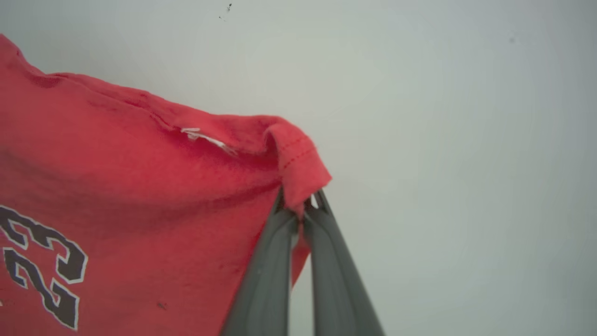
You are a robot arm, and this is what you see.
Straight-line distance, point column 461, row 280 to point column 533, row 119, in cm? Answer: Going straight from point column 461, row 280 to point column 533, row 119 covers 27.1 centimetres.
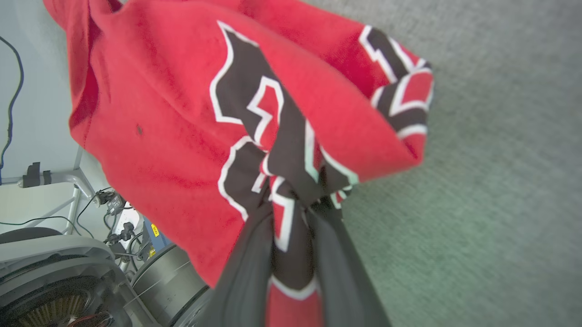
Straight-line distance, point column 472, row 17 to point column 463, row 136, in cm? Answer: Going straight from point column 472, row 17 to point column 463, row 136 covers 4.0 centimetres.
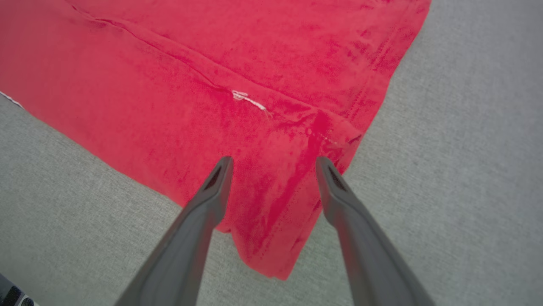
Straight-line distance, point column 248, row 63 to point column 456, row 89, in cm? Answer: Going straight from point column 248, row 63 to point column 456, row 89 covers 16.7 centimetres.
